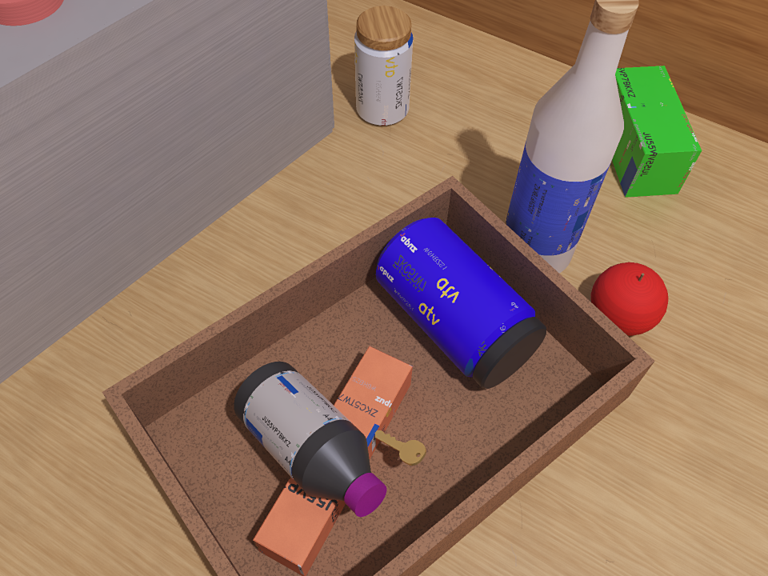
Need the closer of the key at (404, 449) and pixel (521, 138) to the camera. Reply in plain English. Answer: In the depth comparison of the key at (404, 449) and pixel (521, 138), the closer one is the key at (404, 449).
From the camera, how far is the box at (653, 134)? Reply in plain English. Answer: In this image, the depth of the box at (653, 134) is roughly 76.1 centimetres.
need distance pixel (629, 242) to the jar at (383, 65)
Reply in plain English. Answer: The jar at (383, 65) lies at a distance from pixel (629, 242) of about 32.3 centimetres.
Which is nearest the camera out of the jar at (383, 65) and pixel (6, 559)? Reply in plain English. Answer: Looking at the jar at (383, 65) and pixel (6, 559), what sits nearer the lens is pixel (6, 559).
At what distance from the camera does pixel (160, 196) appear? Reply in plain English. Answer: Looking through the camera, pixel (160, 196) is about 69.1 centimetres away.
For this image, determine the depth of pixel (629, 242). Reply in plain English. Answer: The camera sees pixel (629, 242) at a depth of 77.4 centimetres.
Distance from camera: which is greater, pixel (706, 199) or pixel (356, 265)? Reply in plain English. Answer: Comparing pixel (356, 265) and pixel (706, 199), the more distant object is pixel (706, 199).
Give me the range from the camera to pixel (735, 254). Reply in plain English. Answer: The distance between the lens and pixel (735, 254) is 76.7 centimetres.
